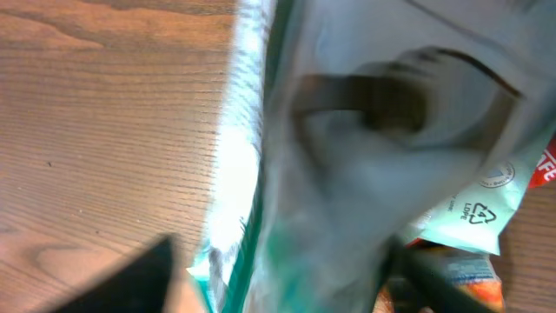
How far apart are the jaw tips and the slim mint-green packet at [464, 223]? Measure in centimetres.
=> Approximately 8.1 cm
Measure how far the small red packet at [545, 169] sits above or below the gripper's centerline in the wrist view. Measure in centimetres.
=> 1.9 cm up
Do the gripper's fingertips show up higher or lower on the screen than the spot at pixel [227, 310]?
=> Higher
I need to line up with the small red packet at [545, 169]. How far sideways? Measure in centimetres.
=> 11.0 cm right
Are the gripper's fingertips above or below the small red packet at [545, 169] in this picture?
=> Below
